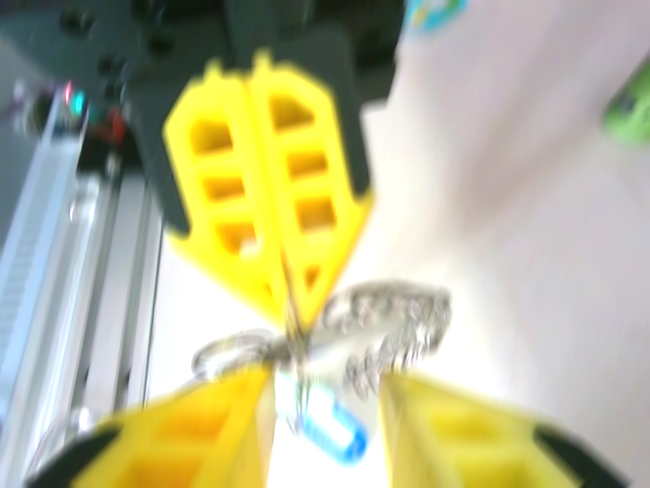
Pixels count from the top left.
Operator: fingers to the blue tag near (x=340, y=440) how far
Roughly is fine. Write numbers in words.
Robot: Seven inches.
